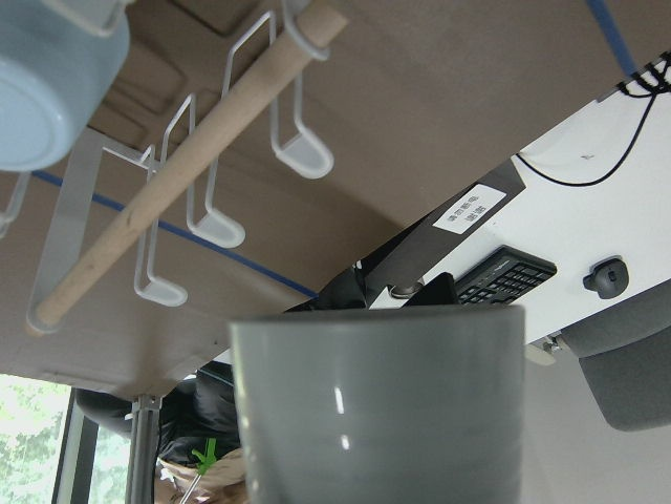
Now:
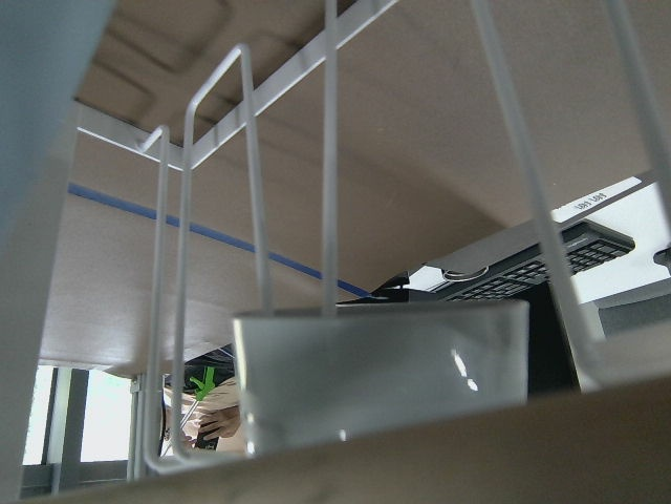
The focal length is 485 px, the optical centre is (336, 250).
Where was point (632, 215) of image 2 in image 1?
[544, 241]
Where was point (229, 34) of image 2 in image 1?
[186, 91]
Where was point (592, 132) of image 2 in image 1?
[429, 147]
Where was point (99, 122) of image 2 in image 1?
[114, 146]
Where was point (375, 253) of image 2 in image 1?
[312, 254]
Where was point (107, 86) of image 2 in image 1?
[120, 125]
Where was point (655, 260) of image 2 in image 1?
[585, 286]
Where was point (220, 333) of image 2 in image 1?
[207, 344]
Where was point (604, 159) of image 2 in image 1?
[448, 167]
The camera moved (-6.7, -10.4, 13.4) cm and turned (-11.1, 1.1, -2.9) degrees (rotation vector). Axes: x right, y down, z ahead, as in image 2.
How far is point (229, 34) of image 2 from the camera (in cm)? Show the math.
Match in image 1: (186, 91)
Lens distortion: small
Without the rotation = (186, 91) rotated by (11.1, -1.1, 2.9) degrees = (173, -32)
Parallax in y = -32 − 34 = -66 px
Pixels from centre = -32 − 250 = -282 px
Depth = (focal length × move down − pixels from centre × move ahead) ÷ parallax = (485 × (-10.4) − (-282) × 13.4) ÷ (-66) = (-5044 − (-3778.8)) ÷ (-66) = -1265.2 ÷ (-66) = 19.2 cm
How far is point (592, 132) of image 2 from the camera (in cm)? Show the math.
Match in image 1: (429, 147)
Lens distortion: small
Without the rotation = (429, 147) rotated by (11.1, -1.1, 2.9) degrees = (433, 49)
Parallax in x = 433 − 592 = -159 px
Pixels from centre = 433 − 336 = 97 px
Depth = (focal length × move right − pixels from centre × move ahead) ÷ parallax = (485 × (-6.7) − 97 × 13.4) ÷ (-159) = (-3249.5 − 1299.8) ÷ (-159) = -4549.3 ÷ (-159) = 28.6 cm
